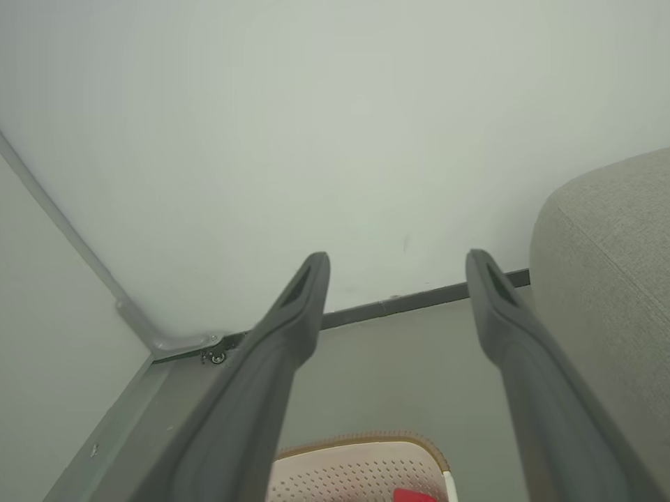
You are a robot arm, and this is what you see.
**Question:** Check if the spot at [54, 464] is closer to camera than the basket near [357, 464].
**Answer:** No

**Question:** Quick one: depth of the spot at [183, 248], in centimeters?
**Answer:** It's 92.2 cm away.

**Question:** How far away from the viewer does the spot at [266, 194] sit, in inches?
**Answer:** 31.8 in or so.

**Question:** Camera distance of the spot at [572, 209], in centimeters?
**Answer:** 41.6 cm, roughly.

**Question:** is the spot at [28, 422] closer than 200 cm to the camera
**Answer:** Yes

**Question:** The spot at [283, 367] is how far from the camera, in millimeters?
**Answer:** The spot at [283, 367] sits about 82 mm away.

